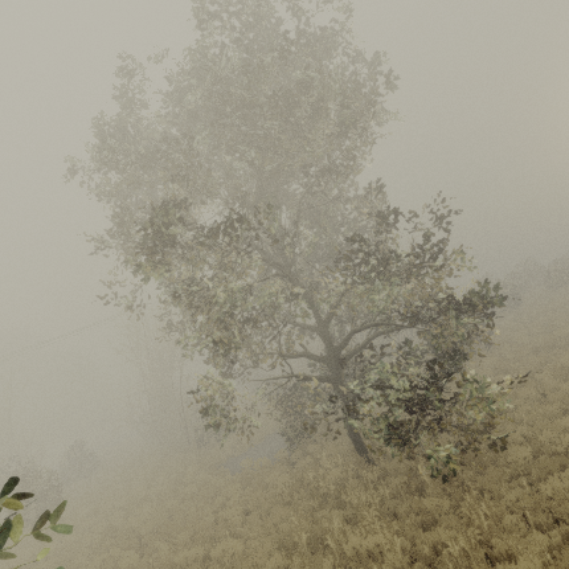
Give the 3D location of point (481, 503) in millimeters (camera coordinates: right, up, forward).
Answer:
(3915, -4317, 9347)

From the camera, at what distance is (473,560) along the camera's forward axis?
27.7 feet

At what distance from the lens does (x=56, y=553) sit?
17.6 m

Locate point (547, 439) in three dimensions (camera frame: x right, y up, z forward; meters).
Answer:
(6.48, -3.75, 11.43)

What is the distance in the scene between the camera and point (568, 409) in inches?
506

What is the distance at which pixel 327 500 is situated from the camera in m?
13.5

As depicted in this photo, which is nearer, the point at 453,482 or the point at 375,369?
the point at 453,482

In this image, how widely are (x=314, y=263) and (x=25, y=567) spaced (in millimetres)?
16278

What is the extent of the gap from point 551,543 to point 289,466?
33.9 ft

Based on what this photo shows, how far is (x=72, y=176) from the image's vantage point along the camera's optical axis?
1415 cm

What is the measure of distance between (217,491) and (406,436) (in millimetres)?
9602

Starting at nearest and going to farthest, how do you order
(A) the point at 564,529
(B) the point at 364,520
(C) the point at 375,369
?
(A) the point at 564,529 < (B) the point at 364,520 < (C) the point at 375,369

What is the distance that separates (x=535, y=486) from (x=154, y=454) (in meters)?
26.4

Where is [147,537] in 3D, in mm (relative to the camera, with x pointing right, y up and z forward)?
(-4626, -8303, 14952)

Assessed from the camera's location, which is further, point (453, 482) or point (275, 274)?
point (275, 274)

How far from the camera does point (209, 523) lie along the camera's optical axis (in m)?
14.1

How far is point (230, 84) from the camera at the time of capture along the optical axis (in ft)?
39.8

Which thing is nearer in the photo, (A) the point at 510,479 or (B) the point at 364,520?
(B) the point at 364,520

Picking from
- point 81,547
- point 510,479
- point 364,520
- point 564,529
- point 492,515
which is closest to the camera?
point 564,529

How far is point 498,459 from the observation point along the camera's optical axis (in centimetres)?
1187

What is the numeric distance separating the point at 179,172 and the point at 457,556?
1014cm

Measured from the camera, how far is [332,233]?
16.9 meters
